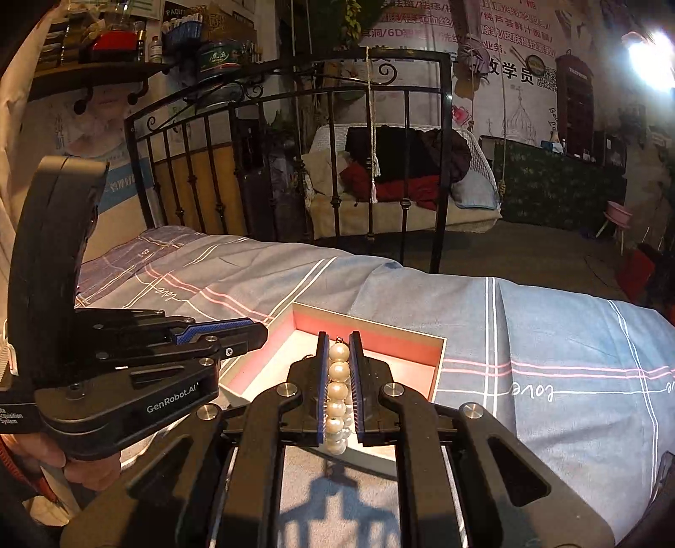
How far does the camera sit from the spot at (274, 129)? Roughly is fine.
195 centimetres
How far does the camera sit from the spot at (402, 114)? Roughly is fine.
199 centimetres
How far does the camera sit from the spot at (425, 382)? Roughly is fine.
26 centimetres
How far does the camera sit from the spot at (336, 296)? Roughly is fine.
40 centimetres
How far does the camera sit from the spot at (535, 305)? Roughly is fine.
34 centimetres
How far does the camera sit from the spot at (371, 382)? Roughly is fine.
9 centimetres
